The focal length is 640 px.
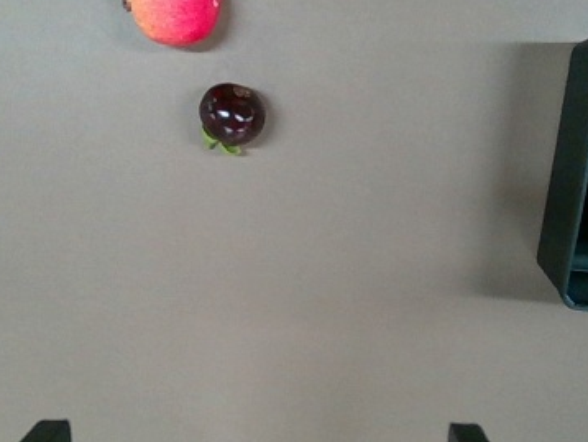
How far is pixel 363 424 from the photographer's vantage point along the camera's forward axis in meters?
0.69

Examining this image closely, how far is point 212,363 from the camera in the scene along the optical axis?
68.3cm

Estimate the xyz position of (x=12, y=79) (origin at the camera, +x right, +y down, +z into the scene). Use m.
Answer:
(-0.281, -0.141, 0.633)

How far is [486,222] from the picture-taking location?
636mm

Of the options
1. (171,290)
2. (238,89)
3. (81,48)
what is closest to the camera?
(238,89)

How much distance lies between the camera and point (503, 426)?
2.224 feet

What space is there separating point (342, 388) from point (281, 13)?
15.31 inches

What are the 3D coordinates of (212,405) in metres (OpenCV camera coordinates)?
(-0.088, 0.200, 0.693)

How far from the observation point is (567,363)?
660 millimetres

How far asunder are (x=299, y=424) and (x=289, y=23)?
1.372 ft

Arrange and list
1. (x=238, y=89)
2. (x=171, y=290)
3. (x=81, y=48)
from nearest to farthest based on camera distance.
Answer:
1. (x=238, y=89)
2. (x=81, y=48)
3. (x=171, y=290)

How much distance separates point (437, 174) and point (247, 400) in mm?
313

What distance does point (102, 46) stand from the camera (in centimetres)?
62.2

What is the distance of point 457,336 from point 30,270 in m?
0.45

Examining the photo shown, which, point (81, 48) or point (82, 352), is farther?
point (82, 352)

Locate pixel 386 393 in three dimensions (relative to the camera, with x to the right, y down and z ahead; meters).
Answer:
(0.099, 0.184, 0.678)

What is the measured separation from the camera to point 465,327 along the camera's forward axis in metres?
0.66

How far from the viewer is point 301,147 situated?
0.63 meters

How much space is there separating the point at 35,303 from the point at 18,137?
0.578ft

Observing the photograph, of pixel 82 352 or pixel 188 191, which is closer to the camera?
pixel 188 191

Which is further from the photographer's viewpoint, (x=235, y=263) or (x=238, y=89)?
(x=235, y=263)

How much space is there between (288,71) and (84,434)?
0.45m

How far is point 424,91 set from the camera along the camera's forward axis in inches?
24.14
